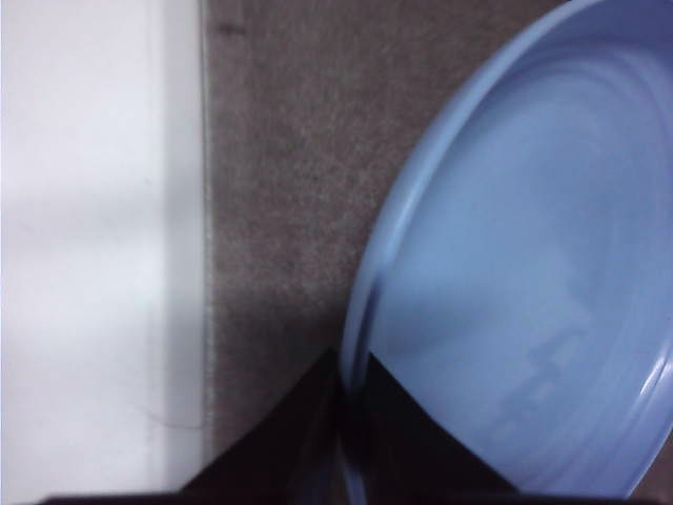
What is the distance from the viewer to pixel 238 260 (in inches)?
6.23

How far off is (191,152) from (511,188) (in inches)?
4.07

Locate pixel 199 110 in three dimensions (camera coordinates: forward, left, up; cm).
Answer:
(15.6, 4.8, 4.6)

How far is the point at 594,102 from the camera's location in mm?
155

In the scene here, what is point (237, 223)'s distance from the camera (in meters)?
0.159

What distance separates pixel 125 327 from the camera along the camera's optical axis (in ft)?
0.474

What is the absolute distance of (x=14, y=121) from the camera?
0.443 ft

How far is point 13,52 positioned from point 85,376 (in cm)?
9.6

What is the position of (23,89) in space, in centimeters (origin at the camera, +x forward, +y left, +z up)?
(13.7, 9.2, 4.6)

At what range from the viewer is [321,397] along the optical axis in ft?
0.307

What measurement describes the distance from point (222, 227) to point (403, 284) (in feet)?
0.208

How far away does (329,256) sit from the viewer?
170mm

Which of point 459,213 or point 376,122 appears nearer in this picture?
point 459,213

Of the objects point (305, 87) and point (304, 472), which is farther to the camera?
point (305, 87)

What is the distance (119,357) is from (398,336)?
0.084 m

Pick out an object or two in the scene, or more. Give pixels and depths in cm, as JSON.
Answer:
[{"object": "blue plate", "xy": [526, 264], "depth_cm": 16.4}]

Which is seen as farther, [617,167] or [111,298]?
[617,167]

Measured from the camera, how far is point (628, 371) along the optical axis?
7.93 inches
